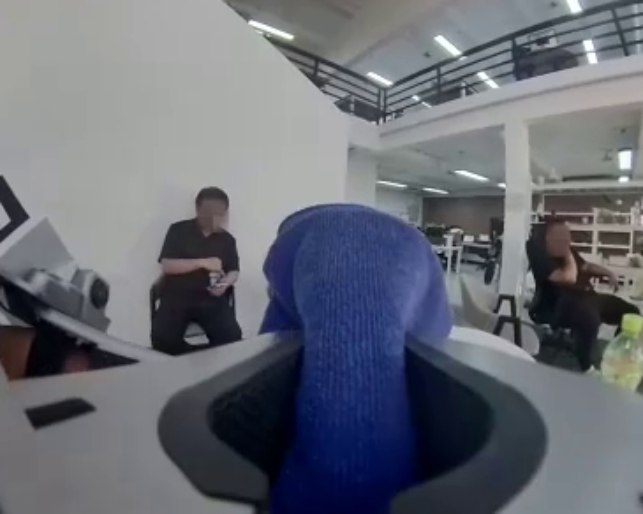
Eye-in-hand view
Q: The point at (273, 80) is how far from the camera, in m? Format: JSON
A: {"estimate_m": 1.86}
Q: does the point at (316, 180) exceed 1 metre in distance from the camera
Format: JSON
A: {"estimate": true}
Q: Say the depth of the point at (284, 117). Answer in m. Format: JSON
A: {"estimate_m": 1.96}
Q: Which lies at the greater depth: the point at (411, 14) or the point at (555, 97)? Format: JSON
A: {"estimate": "point at (411, 14)"}
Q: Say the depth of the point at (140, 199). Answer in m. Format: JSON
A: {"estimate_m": 1.48}
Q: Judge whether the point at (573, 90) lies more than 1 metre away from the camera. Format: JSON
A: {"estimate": true}
